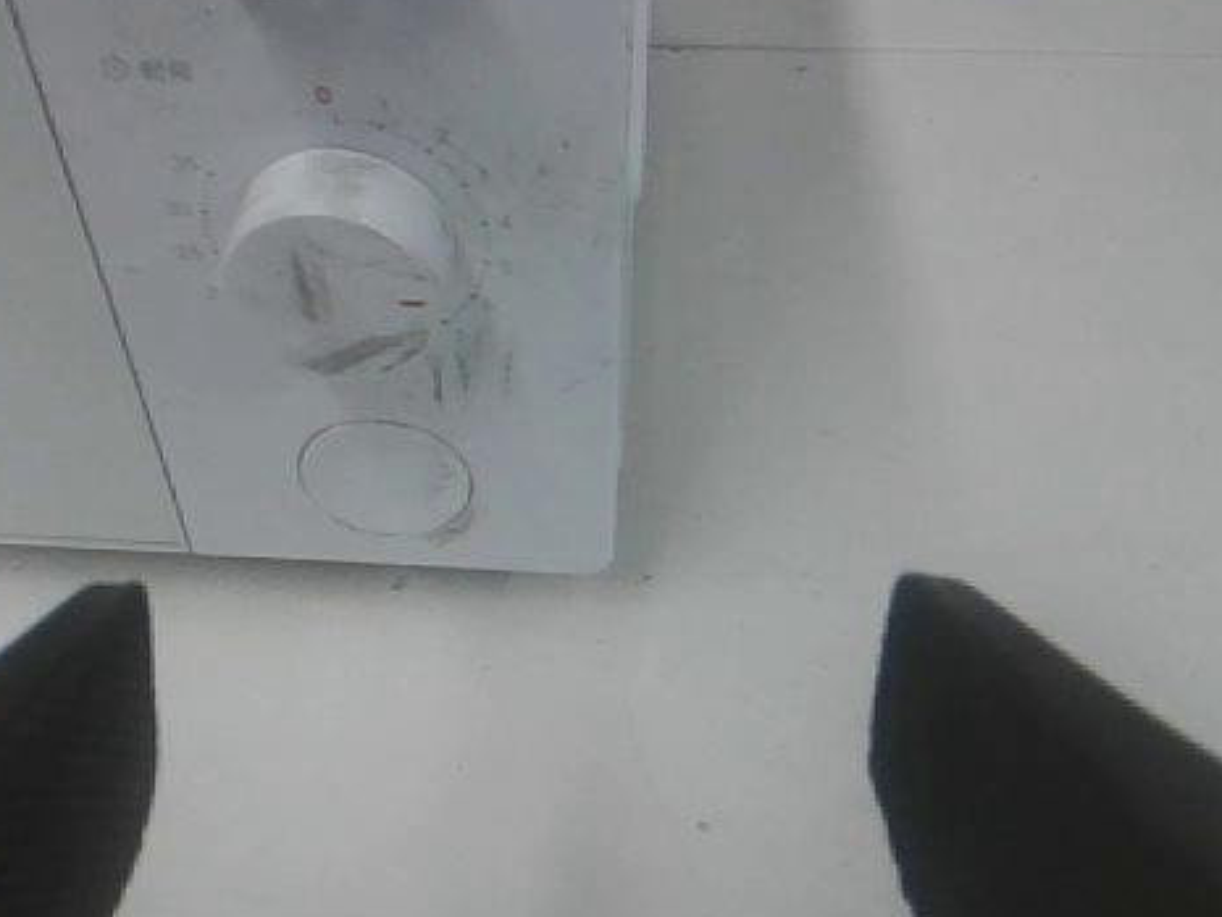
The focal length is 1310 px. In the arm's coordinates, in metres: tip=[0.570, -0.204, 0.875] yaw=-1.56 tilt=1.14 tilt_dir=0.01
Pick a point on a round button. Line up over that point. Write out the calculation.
Round button: pixel (387, 482)
Going straight down, the gripper lands: below the picture
Gap right in the picture ≈ -0.021 m
Gap up in the picture ≈ 0.103 m
Picture right, in the arm's axes = (cos(yaw), sin(yaw)) = (cos(-1.56), sin(-1.56)) = (0.011, -1.000)
Picture up, in the arm's axes = (-sin(yaw), cos(yaw)) = (1.000, 0.011)
Move = gap right × picture right + gap up × picture up = -0.021 × (0.011, -1.000) + 0.103 × (1.000, 0.011) = (0.103, 0.022) m
Target = tip + move = (0.570, -0.204) + (0.103, 0.022) = (0.673, -0.182) m
Length of the move = √(0.103² + 0.022²) = 0.105 m
Lined up to begin with (within 0.02 m)? 0.105 ≥ 0.02, so no
